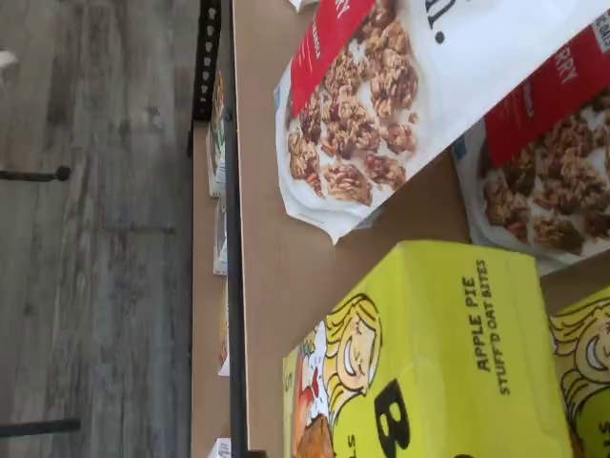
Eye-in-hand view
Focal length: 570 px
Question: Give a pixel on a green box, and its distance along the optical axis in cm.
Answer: column 430, row 353, 16.2 cm

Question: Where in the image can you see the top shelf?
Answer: column 276, row 258

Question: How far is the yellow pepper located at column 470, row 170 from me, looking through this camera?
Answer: Not visible.

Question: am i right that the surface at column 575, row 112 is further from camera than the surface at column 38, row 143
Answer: Nope.

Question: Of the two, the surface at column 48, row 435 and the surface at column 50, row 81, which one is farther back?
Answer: The surface at column 50, row 81.

